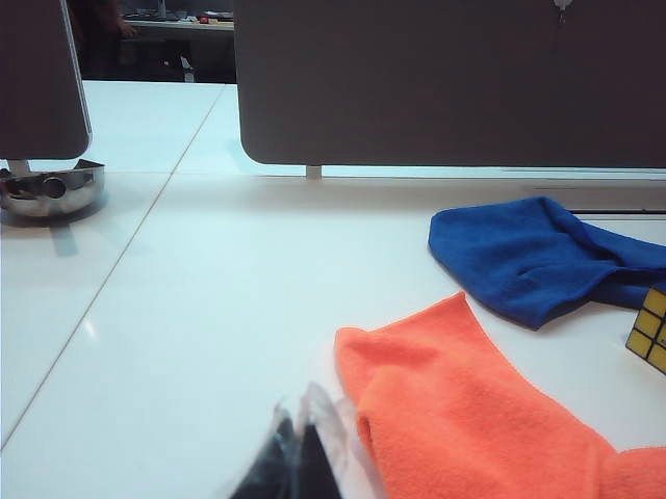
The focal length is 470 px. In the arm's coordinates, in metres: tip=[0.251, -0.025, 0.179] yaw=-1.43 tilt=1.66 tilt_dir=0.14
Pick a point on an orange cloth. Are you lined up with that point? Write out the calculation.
Orange cloth: pixel (454, 425)
Spot straight below the gripper: below the image
Offset right in the image ≈ 0.076 m
Offset up in the image ≈ 0.143 m
Image right, in the arm's axes = (cos(yaw), sin(yaw)) = (cos(-1.43), sin(-1.43)) = (0.140, -0.990)
Image up, in the arm's axes = (-sin(yaw), cos(yaw)) = (0.990, 0.140)
Move = offset right × image right + offset up × image up = 0.076 × (0.140, -0.990) + 0.143 × (0.990, 0.140) = (0.152, -0.055) m
Goal = tip + move = (0.251, -0.025) + (0.152, -0.055) = (0.403, -0.080) m
Distance to move = √(0.152² + (-0.055)²) = 0.162 m
Lined up (within 0.02 m)? 0.162 ≥ 0.02, so no
